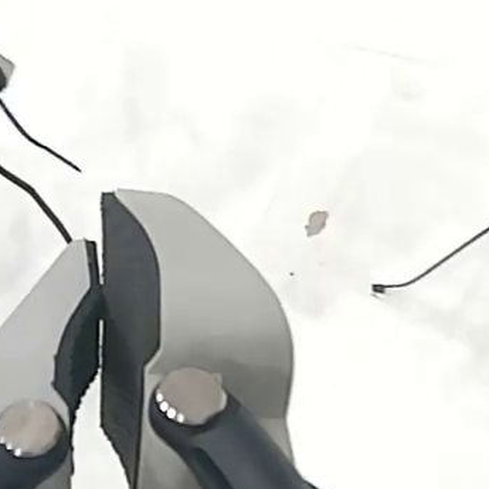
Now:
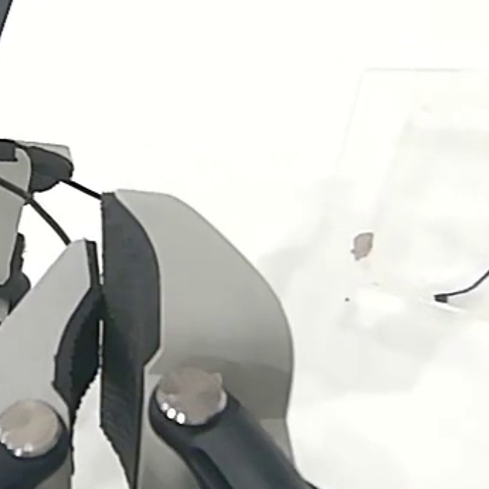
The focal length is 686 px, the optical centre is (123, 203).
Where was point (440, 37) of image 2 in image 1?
[433, 23]
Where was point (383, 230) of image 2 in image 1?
[337, 211]
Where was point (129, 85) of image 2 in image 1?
[122, 19]
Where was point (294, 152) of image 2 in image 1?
[268, 115]
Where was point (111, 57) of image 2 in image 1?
out of view
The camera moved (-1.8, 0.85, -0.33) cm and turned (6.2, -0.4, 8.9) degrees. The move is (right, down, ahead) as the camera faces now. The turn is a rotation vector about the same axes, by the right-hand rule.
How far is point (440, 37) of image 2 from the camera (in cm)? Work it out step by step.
Match in image 1: (433, 23)
Lens distortion: too large to triangulate
Depth by eye ≈ 31.6 cm
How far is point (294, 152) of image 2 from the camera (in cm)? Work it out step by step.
Match in image 1: (268, 115)
Lens distortion: small
Corrected for the turn = (268, 115) rotated by (-6.2, 0.4, -8.9) degrees = (262, 168)
Parallax in x = 262 − 294 = -32 px
Pixels from centre = 262 − 123 = 139 px
Depth = (focal length × move right − pixels from centre × move ahead) / parallax = (686 × (-1.8) − 139 × (-0.33)) / (-32) = (-1234.8 − (-45.87)) / (-32) = -1188.93 / (-32) = 37.2 cm
